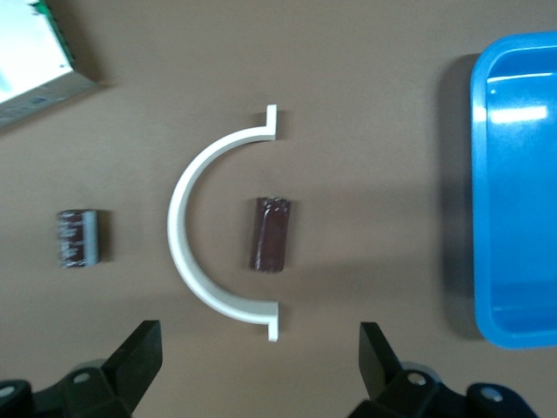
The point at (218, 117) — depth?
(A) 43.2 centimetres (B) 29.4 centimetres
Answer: (B) 29.4 centimetres
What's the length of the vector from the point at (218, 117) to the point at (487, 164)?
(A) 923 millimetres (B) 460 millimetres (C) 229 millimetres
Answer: (C) 229 millimetres
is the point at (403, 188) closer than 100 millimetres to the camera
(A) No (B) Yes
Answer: (A) No
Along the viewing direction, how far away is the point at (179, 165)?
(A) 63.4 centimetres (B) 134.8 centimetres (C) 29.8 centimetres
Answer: (C) 29.8 centimetres
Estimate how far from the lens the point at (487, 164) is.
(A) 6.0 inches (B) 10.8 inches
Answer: (B) 10.8 inches
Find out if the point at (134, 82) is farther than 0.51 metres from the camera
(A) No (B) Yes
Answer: (A) No
